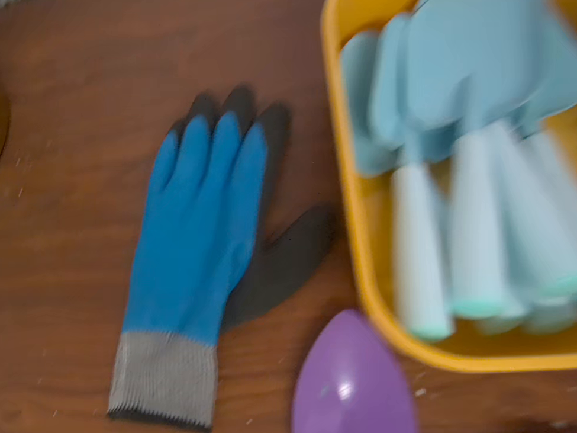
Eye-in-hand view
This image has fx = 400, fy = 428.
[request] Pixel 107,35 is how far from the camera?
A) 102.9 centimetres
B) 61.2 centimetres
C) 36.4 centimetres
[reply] C
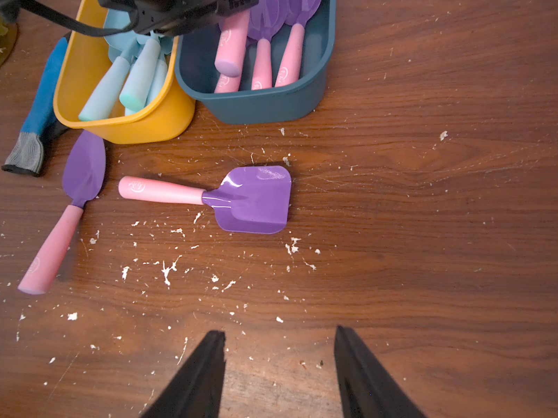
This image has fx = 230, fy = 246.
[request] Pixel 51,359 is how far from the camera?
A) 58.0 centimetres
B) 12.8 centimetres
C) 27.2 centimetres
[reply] C
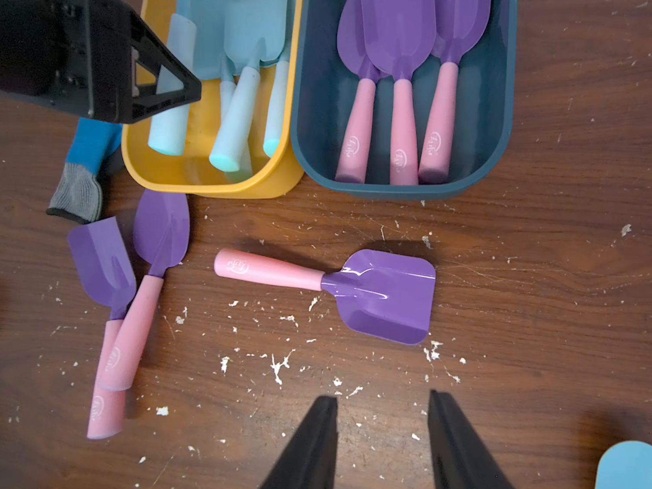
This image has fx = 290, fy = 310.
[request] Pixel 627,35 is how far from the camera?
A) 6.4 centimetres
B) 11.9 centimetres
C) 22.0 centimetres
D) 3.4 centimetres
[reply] C
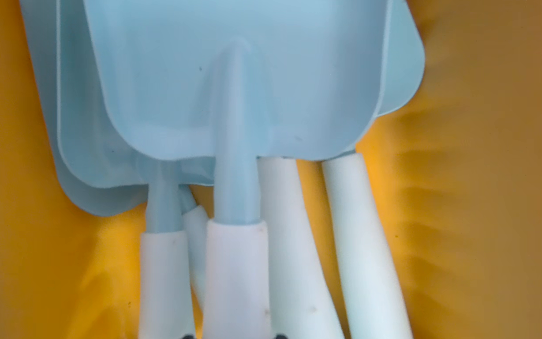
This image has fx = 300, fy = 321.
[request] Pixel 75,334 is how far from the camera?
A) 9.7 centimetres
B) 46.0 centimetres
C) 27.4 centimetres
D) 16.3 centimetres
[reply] A
